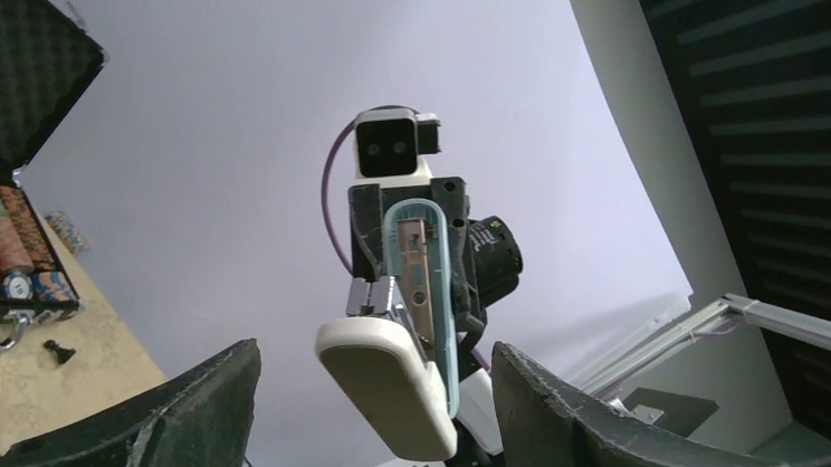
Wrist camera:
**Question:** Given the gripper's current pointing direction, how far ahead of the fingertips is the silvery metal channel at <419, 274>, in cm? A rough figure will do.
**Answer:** 7

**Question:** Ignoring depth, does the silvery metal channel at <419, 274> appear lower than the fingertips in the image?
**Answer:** no

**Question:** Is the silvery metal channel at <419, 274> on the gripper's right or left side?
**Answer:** right

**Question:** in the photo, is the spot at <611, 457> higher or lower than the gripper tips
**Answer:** lower

